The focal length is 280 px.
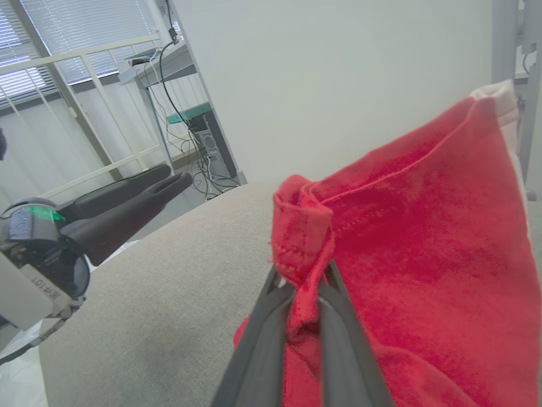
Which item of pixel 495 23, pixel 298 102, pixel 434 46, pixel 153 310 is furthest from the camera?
pixel 298 102

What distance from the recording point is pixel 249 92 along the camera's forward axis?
99.8cm

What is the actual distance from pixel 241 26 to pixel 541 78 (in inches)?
30.91

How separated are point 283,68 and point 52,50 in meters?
2.151

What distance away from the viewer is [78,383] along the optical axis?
282 mm

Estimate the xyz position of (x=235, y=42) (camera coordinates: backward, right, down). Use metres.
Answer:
(-0.940, -0.112, -0.516)

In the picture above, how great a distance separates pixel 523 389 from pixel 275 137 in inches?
37.34

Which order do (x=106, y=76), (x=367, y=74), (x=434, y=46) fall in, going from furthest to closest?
1. (x=106, y=76)
2. (x=367, y=74)
3. (x=434, y=46)

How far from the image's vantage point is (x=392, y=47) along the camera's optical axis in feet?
1.921

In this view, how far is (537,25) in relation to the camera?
404 mm

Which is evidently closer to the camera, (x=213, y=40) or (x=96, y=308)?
(x=96, y=308)

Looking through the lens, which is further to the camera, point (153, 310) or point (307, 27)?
point (307, 27)

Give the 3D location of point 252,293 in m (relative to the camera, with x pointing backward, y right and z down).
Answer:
(-0.297, -0.020, 0.097)

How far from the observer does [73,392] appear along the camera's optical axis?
274 mm

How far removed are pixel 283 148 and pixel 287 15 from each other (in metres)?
0.389

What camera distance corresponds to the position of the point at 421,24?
527 mm

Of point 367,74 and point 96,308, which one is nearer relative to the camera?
point 96,308

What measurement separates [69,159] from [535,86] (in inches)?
104.84

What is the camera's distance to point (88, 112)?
7.570 ft

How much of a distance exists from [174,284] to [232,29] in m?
0.853

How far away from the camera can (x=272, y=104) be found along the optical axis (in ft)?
3.086

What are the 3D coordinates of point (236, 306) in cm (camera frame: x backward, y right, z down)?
(-28.7, -3.6, 10.7)

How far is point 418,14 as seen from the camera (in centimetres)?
52.3
